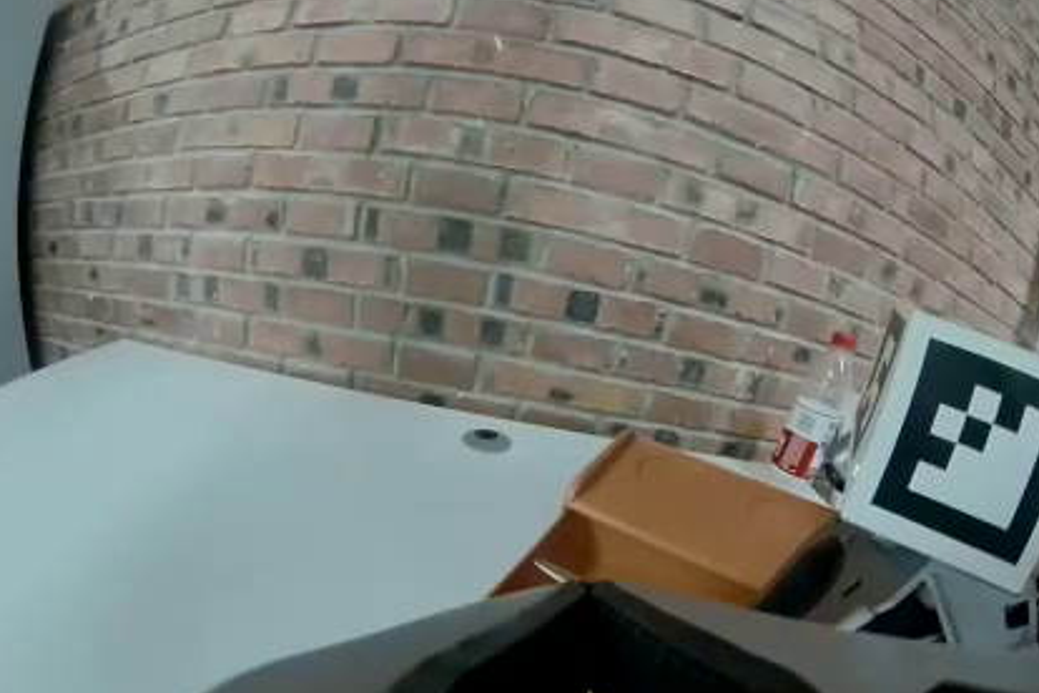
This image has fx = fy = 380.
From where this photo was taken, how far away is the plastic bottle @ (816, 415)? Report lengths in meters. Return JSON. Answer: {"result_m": 0.435}
